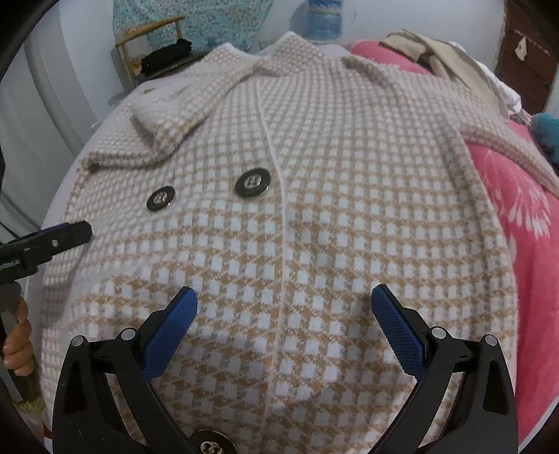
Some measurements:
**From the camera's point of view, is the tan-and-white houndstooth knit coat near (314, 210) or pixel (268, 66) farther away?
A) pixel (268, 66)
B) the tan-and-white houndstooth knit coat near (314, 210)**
A

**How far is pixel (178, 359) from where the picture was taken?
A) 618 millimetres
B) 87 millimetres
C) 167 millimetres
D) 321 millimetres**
B

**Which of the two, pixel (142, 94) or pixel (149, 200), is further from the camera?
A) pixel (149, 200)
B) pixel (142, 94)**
B

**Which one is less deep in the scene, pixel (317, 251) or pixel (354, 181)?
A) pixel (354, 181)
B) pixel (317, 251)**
B

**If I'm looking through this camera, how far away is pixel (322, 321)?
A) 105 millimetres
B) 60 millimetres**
A

